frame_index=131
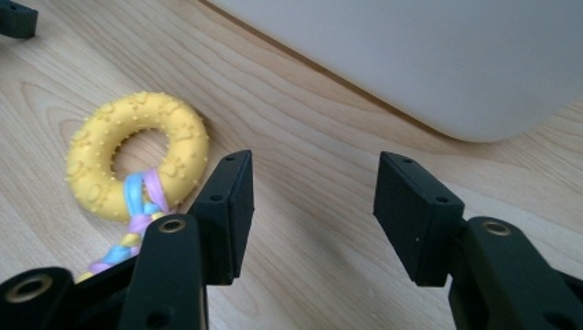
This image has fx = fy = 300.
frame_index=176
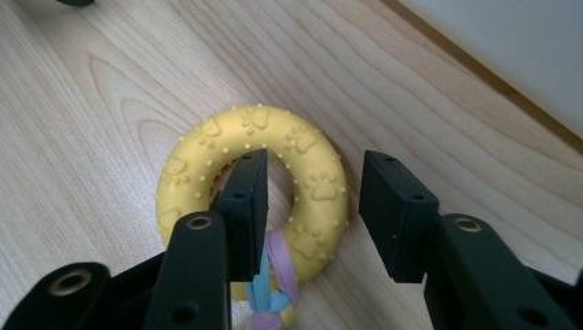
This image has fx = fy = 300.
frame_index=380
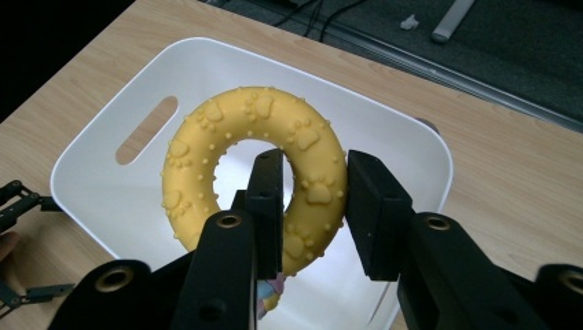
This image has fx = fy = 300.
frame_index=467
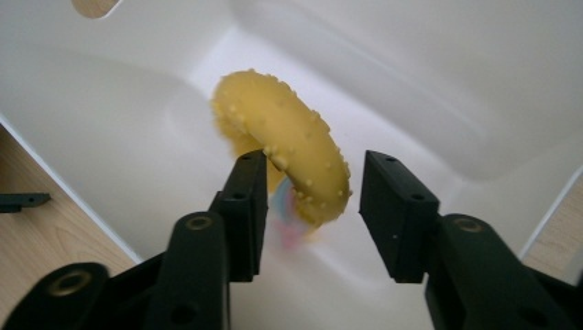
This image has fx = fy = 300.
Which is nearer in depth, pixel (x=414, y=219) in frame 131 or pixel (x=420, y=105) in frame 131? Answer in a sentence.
Checking pixel (x=414, y=219) in frame 131 against pixel (x=420, y=105) in frame 131, the one with less depth is pixel (x=414, y=219) in frame 131.

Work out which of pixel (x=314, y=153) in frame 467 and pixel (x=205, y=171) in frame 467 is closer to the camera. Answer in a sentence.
Looking at pixel (x=314, y=153) in frame 467 and pixel (x=205, y=171) in frame 467, the camera sits closer to pixel (x=314, y=153) in frame 467.

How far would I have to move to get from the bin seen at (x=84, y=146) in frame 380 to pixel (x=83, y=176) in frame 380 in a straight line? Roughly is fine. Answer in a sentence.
The segment joining the bin seen at (x=84, y=146) in frame 380 and pixel (x=83, y=176) in frame 380 has a length of 26 mm.

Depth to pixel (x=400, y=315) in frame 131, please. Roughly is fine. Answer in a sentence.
The distance from the camera to pixel (x=400, y=315) in frame 131 comes out to 125 mm.

